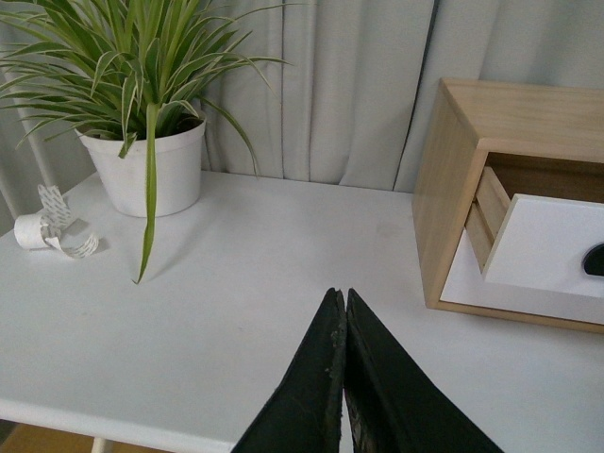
Operator: Find the drawer and give the pixel.
Robot: (553, 244)
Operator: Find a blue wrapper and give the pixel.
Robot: I can't see the blue wrapper here.
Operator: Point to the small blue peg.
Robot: I can't see the small blue peg here.
